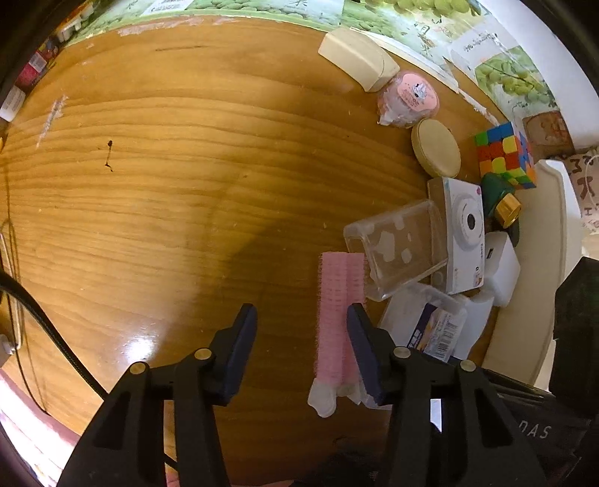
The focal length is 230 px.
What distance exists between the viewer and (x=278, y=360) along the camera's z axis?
0.139 metres

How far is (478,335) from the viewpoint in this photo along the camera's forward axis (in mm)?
158

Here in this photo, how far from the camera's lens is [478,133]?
0.180 meters

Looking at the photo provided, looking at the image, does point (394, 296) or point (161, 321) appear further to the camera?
point (394, 296)

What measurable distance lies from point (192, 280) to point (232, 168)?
0.233 feet

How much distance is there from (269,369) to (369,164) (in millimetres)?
156

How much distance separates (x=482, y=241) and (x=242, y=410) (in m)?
0.234

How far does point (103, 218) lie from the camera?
0.358 ft

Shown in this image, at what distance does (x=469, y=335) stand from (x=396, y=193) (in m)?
0.142

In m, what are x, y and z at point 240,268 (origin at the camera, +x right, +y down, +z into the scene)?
(-0.035, 0.011, 0.132)

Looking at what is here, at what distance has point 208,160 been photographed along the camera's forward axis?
0.409ft

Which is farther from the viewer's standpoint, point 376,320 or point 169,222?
point 376,320

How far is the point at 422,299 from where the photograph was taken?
12.6 cm

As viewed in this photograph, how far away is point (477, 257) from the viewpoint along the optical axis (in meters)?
0.151

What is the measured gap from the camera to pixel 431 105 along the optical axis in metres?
0.142

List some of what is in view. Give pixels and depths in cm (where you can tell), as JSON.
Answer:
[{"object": "wooden table", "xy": [150, 169], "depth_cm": 11.6}, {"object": "pink hair roller", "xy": [339, 318], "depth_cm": 12.3}, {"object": "colour cube", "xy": [505, 154]}]

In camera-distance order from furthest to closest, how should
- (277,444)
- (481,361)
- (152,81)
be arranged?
(481,361) > (277,444) > (152,81)

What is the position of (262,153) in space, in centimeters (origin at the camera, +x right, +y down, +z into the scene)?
(-2.3, -6.0, 13.2)
